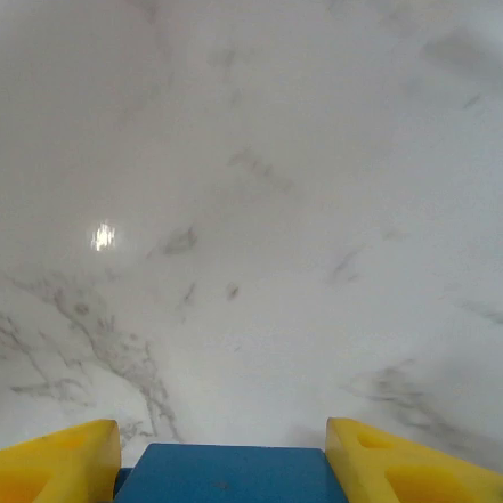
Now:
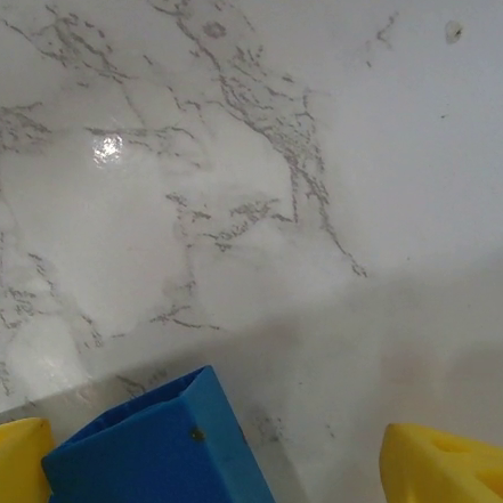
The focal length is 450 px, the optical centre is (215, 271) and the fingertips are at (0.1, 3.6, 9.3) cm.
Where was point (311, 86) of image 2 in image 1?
[149, 338]
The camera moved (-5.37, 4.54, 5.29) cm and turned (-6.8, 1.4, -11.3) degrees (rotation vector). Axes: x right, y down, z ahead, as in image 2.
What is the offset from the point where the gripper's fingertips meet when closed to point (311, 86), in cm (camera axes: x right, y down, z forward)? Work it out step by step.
Match in image 1: (149, 338)
Lens distortion: small
Without the rotation = (149, 338) rotated by (6.8, -1.4, 11.3) degrees = (132, 269)
Shift in y = 269 - 86 = 183 px
Pixels from centre = 269 - 271 = -2 px
Depth = (focal length * move down - pixels from centre * move ahead) / shift = (450 * 4.54 - (-2) * 5.29) / 183 = (2043 - (-10.58)) / 183 = 2053.58 / 183 = 11.2 cm
Right of the camera = (x - centre x) * depth / focal length = (311 - 215) * 11.2 / 450 = 2.4 cm
Down from the camera = (y - centre y) * depth / focal length = (86 - 271) * 11.2 / 450 = -4.6 cm
Offset = (right, down, depth) - fingertips = (2.4, -4.6, 11.2) - (0.1, 3.6, 9.3) = (2.3, -8.2, 1.9) cm
Between the fingers? no
